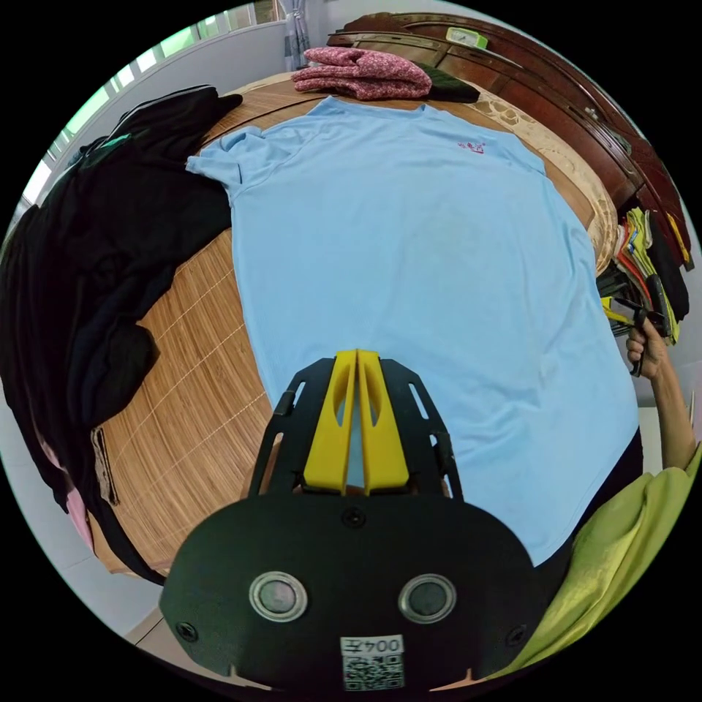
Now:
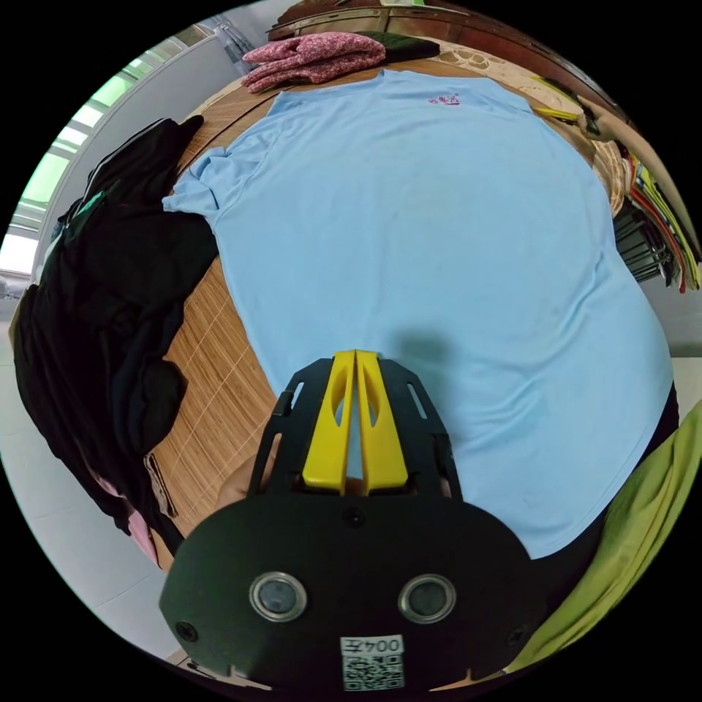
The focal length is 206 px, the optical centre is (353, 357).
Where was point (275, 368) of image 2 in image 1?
[267, 355]
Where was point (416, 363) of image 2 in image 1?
[416, 372]
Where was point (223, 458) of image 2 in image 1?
[183, 447]
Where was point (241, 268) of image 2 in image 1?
[252, 246]
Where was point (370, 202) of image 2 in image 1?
[393, 217]
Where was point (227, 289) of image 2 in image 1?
[231, 263]
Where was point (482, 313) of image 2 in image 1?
[479, 336]
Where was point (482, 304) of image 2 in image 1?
[480, 328]
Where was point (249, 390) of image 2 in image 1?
[231, 373]
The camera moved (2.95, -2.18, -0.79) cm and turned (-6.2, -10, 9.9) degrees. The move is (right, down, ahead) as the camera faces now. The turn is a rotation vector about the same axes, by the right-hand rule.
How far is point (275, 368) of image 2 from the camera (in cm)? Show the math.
Match in image 1: (267, 355)
Lens distortion: small
Corrected for the turn = (267, 355) rotated by (6.2, 10, -9.9) degrees = (305, 344)
Parallax in x = 305 - 275 = 30 px
Pixels from centre = 305 - 353 = -48 px
Depth = (focal length * move right - pixels from centre * move ahead) / parallax = (206 * 2.95 - (-48) * (-0.79)) / 30 = (607.7 - 37.92) / 30 = 569.78 / 30 = 19.0 cm
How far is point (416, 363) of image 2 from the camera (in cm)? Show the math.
Match in image 1: (416, 372)
Lens distortion: small
Corrected for the turn = (416, 372) rotated by (6.2, 10, -9.9) degrees = (458, 335)
Parallax in x = 458 - 416 = 42 px
Pixels from centre = 458 - 353 = 105 px
Depth = (focal length * move right - pixels from centre * move ahead) / parallax = (206 * 2.95 - 105 * (-0.79)) / 42 = (607.7 - (-82.95)) / 42 = 690.65 / 42 = 16.4 cm
